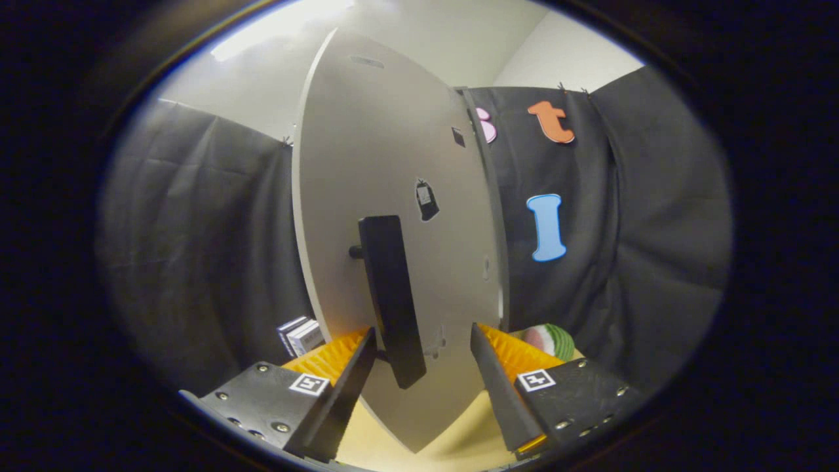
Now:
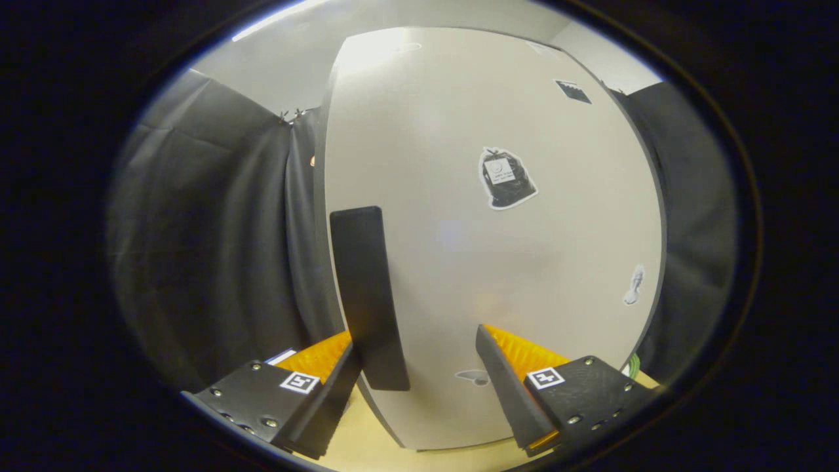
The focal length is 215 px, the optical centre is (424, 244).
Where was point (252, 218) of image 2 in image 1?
[272, 226]
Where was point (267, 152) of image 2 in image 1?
[277, 173]
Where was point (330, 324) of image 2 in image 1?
hidden
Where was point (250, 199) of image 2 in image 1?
[268, 212]
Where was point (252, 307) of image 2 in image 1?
[274, 292]
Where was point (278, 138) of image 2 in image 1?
[283, 160]
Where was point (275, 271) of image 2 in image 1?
[291, 265]
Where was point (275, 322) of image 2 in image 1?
[291, 303]
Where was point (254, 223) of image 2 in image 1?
[273, 230]
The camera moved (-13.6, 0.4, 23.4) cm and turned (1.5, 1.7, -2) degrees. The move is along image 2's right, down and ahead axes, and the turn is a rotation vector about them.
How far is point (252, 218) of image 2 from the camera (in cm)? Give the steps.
In image 1: (272, 226)
Lens distortion: too large to triangulate
Depth ≈ 55.7 cm
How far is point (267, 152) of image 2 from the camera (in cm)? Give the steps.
In image 1: (277, 173)
Lens distortion: too large to triangulate
Depth ≈ 61.2 cm
